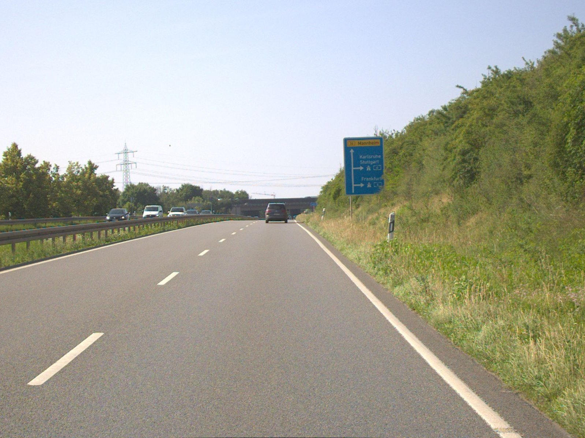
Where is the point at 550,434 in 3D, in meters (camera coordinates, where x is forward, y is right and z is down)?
(8.29, 1.70, 1.41)

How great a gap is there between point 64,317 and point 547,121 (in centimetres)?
1864

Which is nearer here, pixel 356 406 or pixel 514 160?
pixel 356 406

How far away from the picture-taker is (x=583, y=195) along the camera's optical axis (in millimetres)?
26182

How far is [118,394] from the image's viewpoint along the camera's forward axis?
9.69 metres

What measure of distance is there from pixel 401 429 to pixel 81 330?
6693 mm

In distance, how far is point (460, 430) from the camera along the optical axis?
332 inches

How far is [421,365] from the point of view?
11.6 m

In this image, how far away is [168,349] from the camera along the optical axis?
41.9 ft

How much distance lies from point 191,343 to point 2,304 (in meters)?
5.44

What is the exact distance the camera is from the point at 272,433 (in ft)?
27.1

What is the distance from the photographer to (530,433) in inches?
326

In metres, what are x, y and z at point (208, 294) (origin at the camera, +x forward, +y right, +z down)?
(19.84, -1.34, 1.18)

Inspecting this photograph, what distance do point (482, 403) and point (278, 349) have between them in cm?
378

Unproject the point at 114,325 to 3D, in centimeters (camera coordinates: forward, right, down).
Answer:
(1488, -212, 126)

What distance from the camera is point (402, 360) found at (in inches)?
479

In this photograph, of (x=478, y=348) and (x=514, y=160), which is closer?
(x=478, y=348)

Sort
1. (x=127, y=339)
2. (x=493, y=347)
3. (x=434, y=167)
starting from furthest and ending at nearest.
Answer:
(x=434, y=167), (x=127, y=339), (x=493, y=347)

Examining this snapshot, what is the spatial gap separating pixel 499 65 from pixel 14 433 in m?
49.1

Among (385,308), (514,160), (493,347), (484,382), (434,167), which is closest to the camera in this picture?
(484,382)

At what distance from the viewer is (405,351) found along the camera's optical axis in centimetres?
1280

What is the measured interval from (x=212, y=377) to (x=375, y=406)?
191 centimetres

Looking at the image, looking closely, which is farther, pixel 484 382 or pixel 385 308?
pixel 385 308
